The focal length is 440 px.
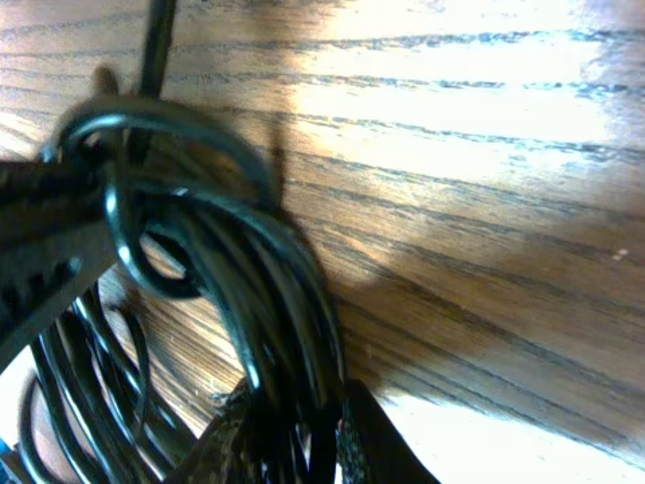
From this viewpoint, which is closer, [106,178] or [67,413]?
[106,178]

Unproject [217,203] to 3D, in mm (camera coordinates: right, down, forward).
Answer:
(-23, -8, 93)

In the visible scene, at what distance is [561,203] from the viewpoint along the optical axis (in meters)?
0.06

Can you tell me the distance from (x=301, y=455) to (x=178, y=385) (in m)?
0.08

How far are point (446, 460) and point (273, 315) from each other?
52 mm

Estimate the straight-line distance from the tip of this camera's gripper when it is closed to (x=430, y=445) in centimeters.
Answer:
2.9

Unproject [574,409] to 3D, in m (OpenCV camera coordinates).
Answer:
(0.043, 0.029, 0.075)

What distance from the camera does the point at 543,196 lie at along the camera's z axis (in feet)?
0.21

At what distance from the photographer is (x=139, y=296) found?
0.481 feet

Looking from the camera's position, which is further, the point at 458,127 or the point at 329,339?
the point at 329,339

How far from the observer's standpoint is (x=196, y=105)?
97 mm

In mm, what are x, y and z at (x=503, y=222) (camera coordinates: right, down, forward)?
(29, -3, 69)

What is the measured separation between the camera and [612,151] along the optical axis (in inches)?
2.27

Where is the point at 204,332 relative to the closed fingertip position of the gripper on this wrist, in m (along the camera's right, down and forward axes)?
(-0.034, -0.007, 0.037)

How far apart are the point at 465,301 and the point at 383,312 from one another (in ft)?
0.06

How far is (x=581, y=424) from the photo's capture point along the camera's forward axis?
2.99 inches

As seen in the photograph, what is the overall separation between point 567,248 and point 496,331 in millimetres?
20

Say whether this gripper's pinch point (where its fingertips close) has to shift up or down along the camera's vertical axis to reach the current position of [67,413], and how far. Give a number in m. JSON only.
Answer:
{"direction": "down", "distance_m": 0.027}

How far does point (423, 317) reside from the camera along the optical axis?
0.09m

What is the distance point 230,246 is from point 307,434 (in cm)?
4.1

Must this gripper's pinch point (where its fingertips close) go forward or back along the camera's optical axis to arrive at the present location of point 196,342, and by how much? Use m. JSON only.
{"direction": "forward", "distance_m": 0.042}

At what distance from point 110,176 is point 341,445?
2.86 inches

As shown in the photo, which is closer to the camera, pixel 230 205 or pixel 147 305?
pixel 230 205

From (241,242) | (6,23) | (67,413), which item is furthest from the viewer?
(67,413)

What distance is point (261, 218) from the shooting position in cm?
9.2

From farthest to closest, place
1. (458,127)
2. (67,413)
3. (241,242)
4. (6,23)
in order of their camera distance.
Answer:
(67,413) > (6,23) > (241,242) > (458,127)

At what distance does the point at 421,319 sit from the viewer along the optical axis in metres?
0.09
